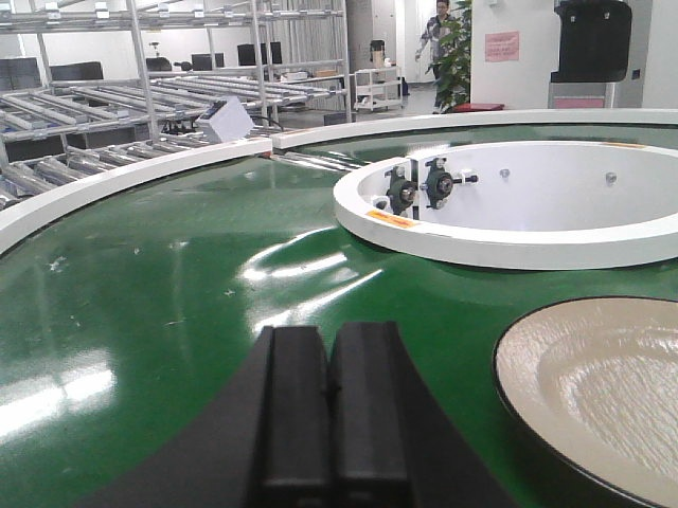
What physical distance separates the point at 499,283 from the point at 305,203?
431 millimetres

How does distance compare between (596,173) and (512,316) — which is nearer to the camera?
(512,316)

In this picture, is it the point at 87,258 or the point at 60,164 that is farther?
the point at 60,164

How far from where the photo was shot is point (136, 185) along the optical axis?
3.691 feet

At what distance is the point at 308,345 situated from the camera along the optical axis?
0.107 meters

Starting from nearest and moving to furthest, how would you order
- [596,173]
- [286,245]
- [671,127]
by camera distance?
[286,245] < [596,173] < [671,127]

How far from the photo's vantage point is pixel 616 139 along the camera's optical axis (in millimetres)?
1259

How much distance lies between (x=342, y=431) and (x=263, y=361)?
0.081 feet

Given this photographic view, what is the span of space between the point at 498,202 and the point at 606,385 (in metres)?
0.784

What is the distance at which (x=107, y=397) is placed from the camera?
413 millimetres

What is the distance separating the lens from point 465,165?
3.540 feet

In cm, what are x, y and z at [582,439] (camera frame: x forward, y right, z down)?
(30.5, 14.9, 12.3)

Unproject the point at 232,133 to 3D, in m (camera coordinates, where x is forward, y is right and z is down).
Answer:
(1.782, -0.318, -0.327)

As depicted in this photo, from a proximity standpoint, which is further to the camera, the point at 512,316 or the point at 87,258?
the point at 87,258

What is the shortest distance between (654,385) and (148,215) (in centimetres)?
77.9

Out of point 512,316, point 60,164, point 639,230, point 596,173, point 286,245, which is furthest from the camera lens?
point 60,164

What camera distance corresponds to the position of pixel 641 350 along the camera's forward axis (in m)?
0.380

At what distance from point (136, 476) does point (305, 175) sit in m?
1.064

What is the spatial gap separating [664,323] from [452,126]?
1241 mm

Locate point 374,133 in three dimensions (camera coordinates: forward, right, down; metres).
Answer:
(1.542, 0.145, -0.283)

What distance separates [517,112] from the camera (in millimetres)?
1540

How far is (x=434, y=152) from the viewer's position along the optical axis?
3.473ft

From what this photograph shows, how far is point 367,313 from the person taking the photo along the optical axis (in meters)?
0.511
